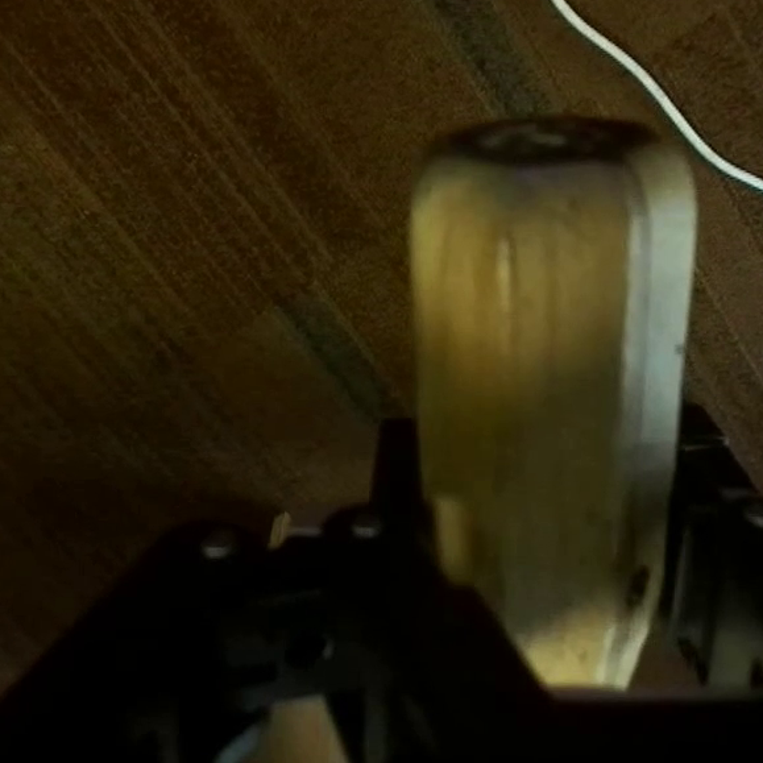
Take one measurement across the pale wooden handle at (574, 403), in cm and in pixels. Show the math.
Actual size: about 3.6 cm
Edges: (416, 390), (678, 412)
Size in the image = sqrt((678 - 416)^2 + (412 - 390)^2) = 263 px
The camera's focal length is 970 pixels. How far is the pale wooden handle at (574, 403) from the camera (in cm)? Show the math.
Depth = focal length * actual size / size in the image = 970 * 3.6 / 263 = 13.3 cm
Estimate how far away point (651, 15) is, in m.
0.924
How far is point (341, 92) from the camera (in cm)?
95.7
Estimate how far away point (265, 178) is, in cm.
99.1
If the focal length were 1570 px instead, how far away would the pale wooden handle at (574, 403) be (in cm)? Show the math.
Depth = focal length * actual size / size in the image = 1570 * 3.6 / 263 = 21.5 cm
